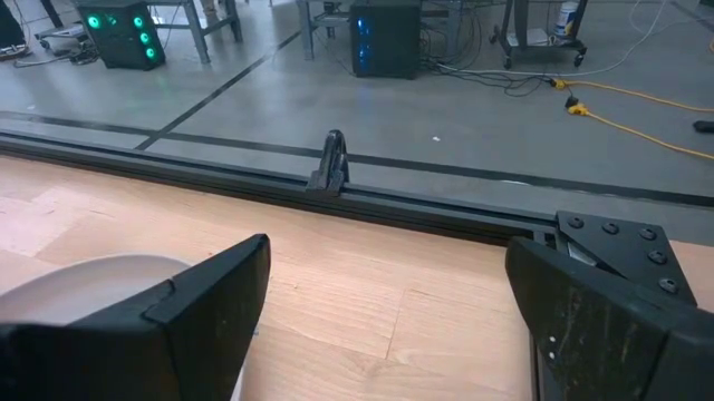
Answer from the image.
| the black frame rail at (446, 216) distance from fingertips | 16 cm |
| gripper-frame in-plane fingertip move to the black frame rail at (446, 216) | right 6 cm and down 5 cm |
